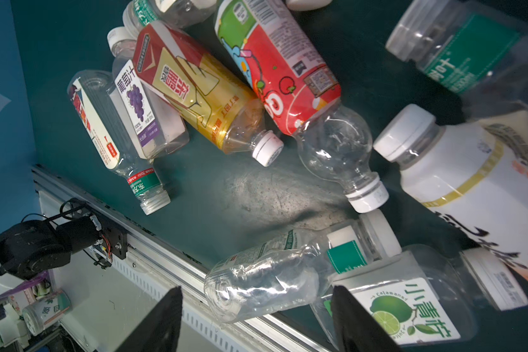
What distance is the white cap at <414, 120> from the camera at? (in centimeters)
~15.0 centimeters.

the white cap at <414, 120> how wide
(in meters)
~0.021 meters.

